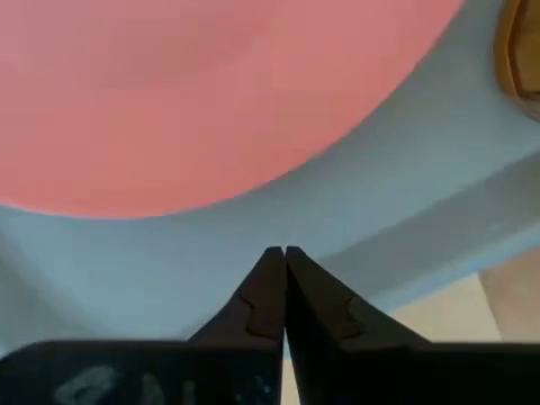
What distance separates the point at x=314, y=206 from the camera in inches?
approximately 6.4 inches
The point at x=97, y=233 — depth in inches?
approximately 6.3 inches
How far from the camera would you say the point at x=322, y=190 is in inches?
approximately 6.3 inches
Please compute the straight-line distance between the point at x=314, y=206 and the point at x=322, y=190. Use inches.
approximately 0.3 inches
